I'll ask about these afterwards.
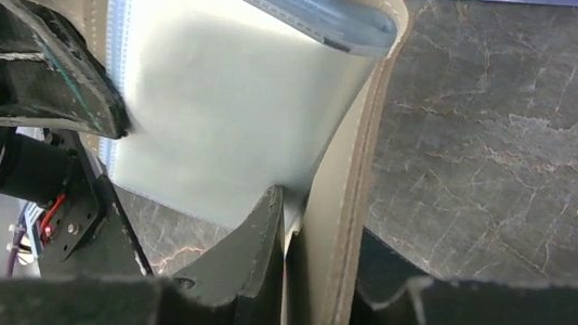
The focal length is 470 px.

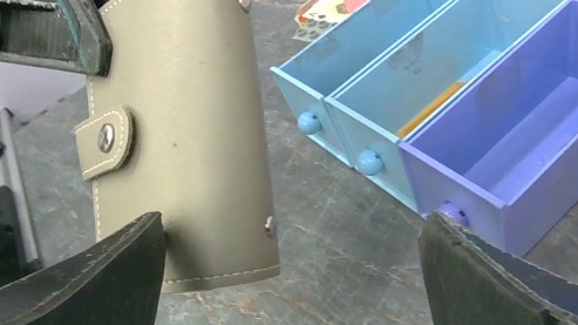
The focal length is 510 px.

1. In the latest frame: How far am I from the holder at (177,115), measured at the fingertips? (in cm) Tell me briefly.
Around 4.9 centimetres to the holder at (177,115).
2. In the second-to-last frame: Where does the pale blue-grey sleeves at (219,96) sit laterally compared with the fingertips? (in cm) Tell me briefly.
Close to 2.2 centimetres to the left.
